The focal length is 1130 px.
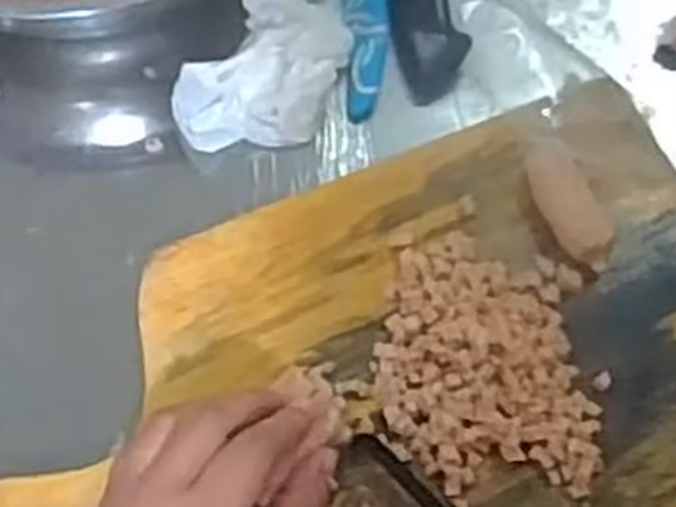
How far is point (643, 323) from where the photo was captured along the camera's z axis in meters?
0.471

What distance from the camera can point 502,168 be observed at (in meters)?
0.492

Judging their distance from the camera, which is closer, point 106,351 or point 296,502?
point 296,502

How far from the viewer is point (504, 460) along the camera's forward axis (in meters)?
0.448

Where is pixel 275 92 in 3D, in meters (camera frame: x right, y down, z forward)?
(-0.028, -0.072, 0.503)

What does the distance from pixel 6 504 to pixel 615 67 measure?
13.13 inches

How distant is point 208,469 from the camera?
0.397 m

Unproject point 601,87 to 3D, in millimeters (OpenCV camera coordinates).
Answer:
(115, -73, 507)

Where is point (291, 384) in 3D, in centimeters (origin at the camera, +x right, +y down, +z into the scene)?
(-1.9, 5.2, 44.9)

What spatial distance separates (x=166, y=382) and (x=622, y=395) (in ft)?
0.596

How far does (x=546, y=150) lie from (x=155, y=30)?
0.640ft

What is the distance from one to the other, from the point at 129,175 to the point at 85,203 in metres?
0.025

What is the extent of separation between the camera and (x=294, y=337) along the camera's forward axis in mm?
469

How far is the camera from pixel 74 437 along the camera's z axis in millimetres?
459

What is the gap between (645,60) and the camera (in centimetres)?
53.7

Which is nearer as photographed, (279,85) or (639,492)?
(639,492)

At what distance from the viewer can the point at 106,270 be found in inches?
19.13

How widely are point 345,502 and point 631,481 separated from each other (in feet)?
0.361

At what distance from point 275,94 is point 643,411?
20.3cm

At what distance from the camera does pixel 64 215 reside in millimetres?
496

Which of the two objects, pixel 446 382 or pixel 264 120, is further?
pixel 264 120
